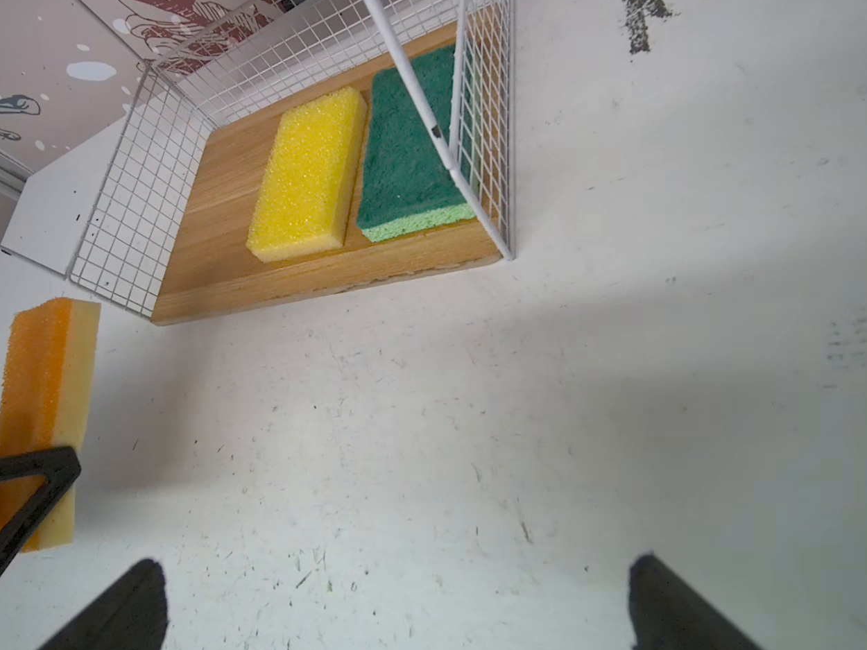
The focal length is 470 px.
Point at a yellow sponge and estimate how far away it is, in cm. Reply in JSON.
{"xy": [299, 223], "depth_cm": 30.1}
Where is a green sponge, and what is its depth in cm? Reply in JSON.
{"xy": [410, 193], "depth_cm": 25.9}
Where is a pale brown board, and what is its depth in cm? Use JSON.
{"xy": [216, 280], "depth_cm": 35.4}
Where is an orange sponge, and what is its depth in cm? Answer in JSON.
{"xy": [54, 332], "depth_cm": 24.2}
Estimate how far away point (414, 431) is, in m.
0.246
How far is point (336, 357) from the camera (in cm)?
29.0
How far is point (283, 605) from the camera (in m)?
0.246
